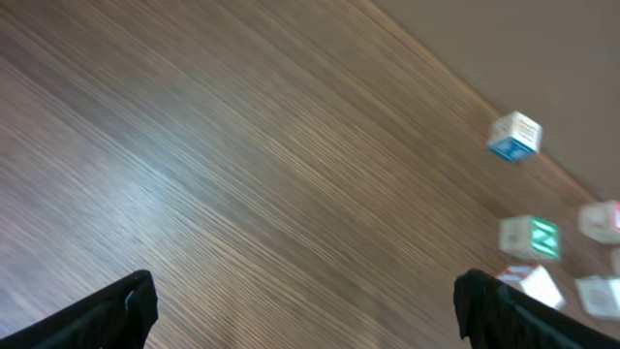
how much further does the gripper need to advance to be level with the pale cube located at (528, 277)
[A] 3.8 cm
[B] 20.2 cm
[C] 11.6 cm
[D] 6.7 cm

C

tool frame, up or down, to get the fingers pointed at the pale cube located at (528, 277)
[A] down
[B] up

A

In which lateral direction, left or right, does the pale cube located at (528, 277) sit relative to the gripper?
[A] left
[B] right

B

